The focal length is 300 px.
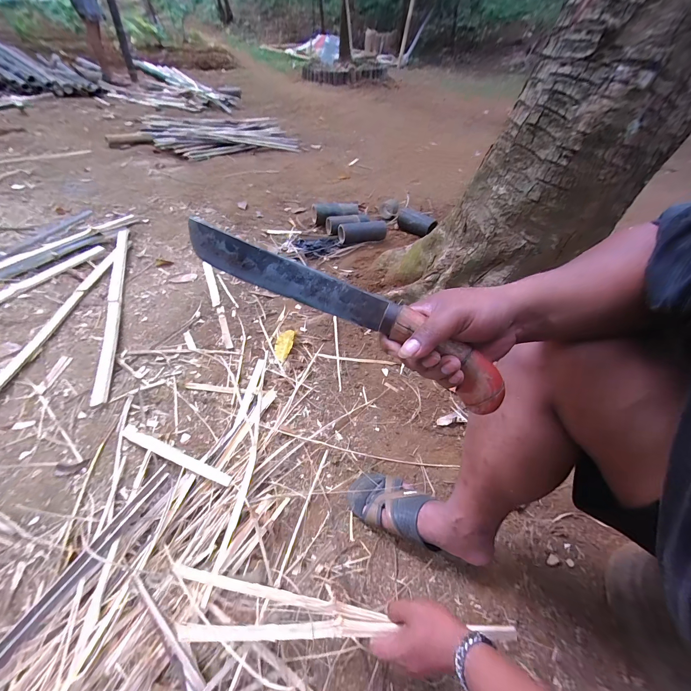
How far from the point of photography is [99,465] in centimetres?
63.3

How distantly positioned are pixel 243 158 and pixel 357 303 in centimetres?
248.7

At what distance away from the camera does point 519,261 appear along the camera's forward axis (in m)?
0.809

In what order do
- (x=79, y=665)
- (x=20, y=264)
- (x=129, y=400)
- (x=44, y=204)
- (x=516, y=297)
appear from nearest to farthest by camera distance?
(x=516, y=297) → (x=79, y=665) → (x=129, y=400) → (x=20, y=264) → (x=44, y=204)

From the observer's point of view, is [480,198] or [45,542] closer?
[45,542]

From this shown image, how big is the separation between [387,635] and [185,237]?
1508 millimetres

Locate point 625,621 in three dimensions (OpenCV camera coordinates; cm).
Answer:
(46.9, 46.2, 49.9)

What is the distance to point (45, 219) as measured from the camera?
1328 mm

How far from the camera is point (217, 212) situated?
158.0 centimetres

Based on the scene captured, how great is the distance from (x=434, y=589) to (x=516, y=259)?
0.791m

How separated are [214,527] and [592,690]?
671mm

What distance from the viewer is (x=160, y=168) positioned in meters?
1.905

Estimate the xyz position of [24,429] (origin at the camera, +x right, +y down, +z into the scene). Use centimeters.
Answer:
(-73.2, 19.2, 68.0)

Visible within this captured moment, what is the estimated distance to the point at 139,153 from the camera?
201.8 centimetres

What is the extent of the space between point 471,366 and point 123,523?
2.164 ft

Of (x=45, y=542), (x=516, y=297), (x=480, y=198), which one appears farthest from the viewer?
(x=480, y=198)

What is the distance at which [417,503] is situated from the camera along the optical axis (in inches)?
23.13

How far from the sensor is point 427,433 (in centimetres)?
74.9

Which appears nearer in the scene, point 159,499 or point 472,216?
point 159,499

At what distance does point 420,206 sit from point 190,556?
6.828ft

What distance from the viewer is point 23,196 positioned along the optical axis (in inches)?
57.06

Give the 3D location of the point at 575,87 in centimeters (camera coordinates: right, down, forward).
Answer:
(48.0, -54.0, 62.2)

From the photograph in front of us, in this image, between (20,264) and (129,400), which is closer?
(129,400)
